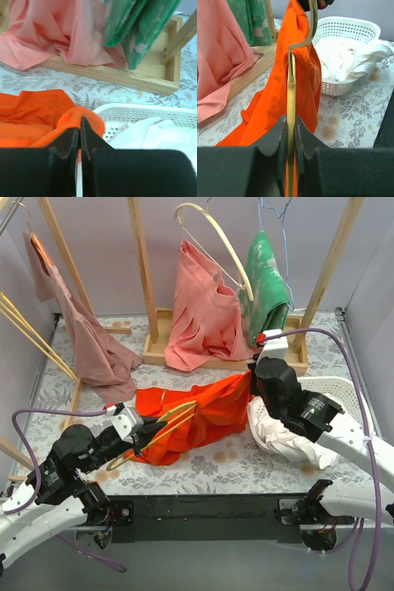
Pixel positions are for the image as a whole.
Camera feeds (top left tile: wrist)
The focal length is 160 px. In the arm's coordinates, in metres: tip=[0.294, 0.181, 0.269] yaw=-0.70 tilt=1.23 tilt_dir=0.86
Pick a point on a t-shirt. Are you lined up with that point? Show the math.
T-shirt: at (11, 119)
Where the gripper would land if lowered vertically: (80, 145)
Gap right in the image ≈ -0.169 m
Gap up in the image ≈ 0.060 m
Image right, in the arm's axes = (cos(yaw), sin(yaw)) = (cos(-0.70), sin(-0.70)) = (0.765, -0.644)
Image up, in the arm's axes = (-sin(yaw), cos(yaw)) = (0.644, 0.765)
Move = gap right × image right + gap up × image up = -0.169 × (0.765, -0.644) + 0.060 × (0.644, 0.765) = (-0.091, 0.155) m
Target = tip + move = (0.294, 0.181) + (-0.091, 0.155) = (0.203, 0.336) m
Distance to move = √((-0.091)² + 0.155²) = 0.180 m
Lined up (within 0.02 m)? 0.180 ≥ 0.02, so no
